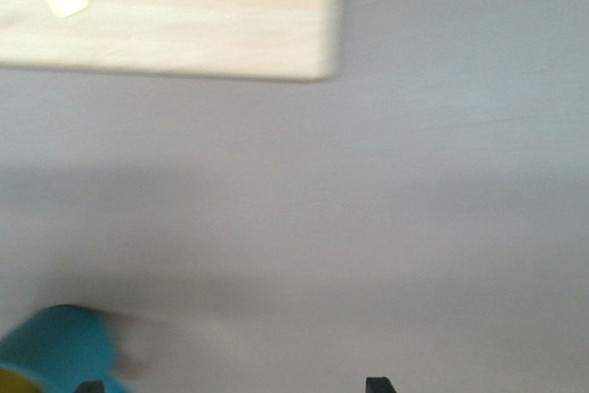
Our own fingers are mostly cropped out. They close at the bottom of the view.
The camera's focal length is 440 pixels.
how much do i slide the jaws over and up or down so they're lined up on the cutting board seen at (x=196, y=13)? 3.3 centimeters to the left and 18.2 centimeters up in the gripper's frame.
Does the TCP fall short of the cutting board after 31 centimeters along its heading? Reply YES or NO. NO.
